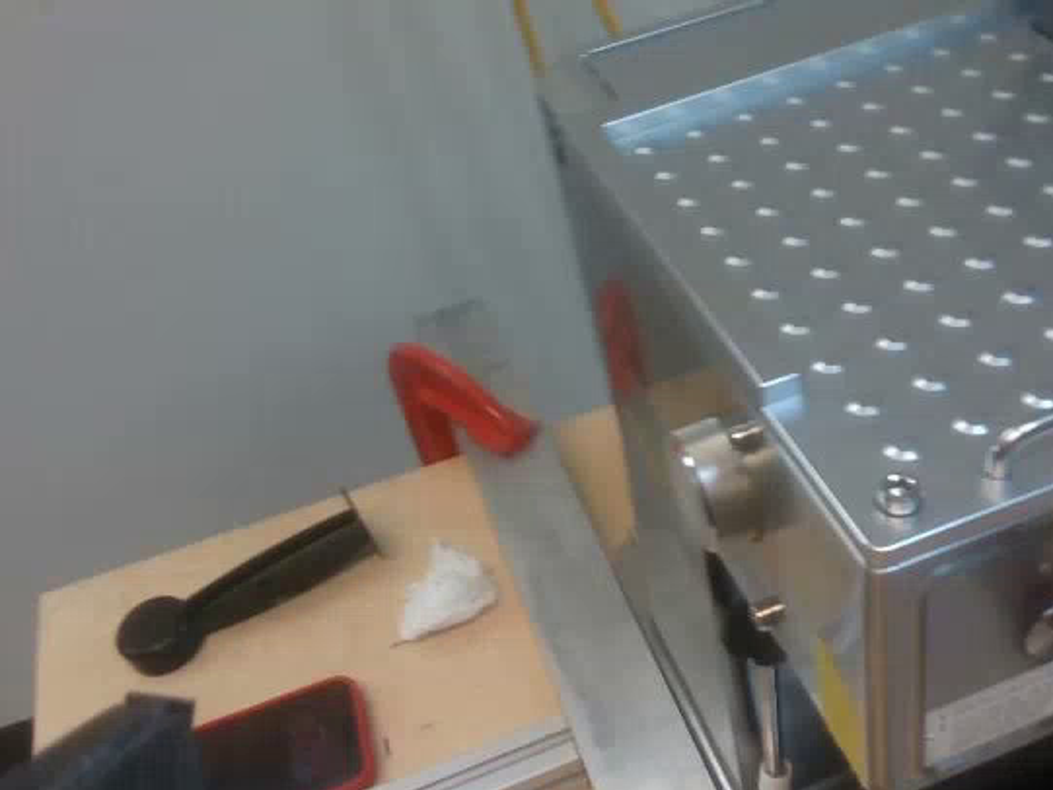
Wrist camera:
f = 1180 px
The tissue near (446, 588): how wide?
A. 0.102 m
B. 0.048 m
B.
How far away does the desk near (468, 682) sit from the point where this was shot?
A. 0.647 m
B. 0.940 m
A.
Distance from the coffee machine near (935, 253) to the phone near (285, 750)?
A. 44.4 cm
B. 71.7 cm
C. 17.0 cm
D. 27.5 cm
A.
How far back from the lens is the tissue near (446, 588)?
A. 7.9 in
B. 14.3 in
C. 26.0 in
C.
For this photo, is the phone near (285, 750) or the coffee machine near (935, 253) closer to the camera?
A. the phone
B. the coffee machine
B.
